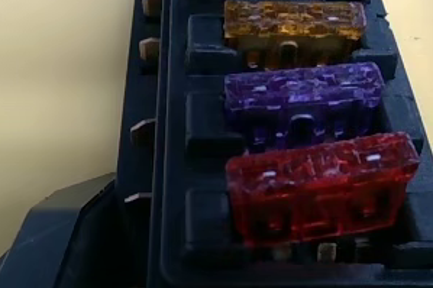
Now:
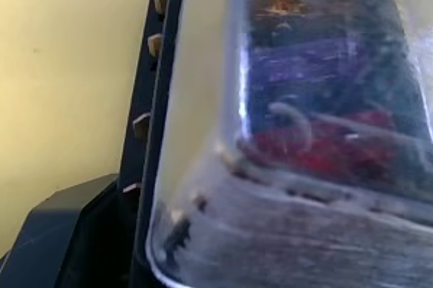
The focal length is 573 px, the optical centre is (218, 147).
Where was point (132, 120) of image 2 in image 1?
on the gripper
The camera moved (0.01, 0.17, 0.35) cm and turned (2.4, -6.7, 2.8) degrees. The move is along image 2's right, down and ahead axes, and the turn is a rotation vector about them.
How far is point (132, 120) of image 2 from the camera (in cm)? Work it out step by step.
Same point in image 1: it moves with the camera, so can't triangulate
Depth by eye ~ 8.8 cm
